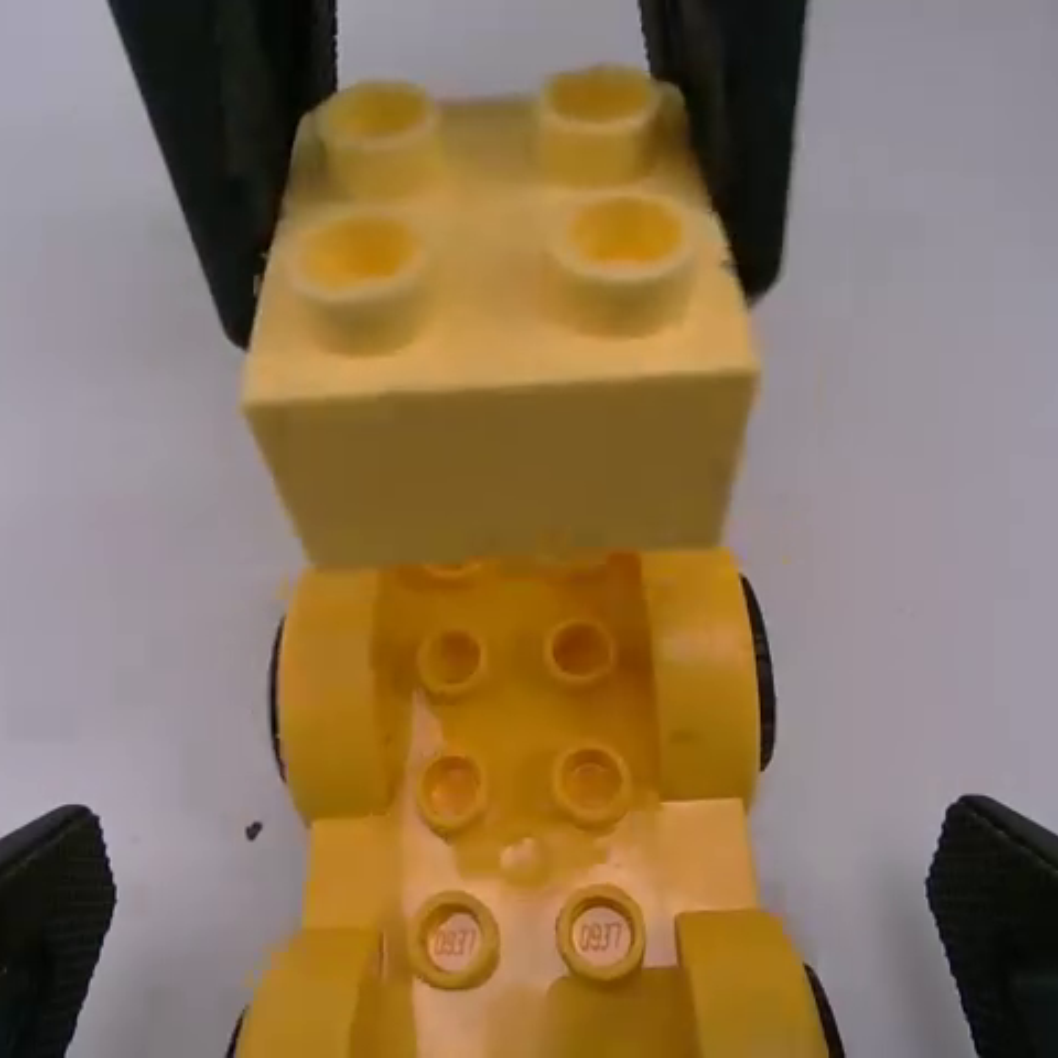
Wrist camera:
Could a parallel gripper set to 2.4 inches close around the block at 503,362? Yep
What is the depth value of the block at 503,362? Roughly 2 inches from the viewpoint.
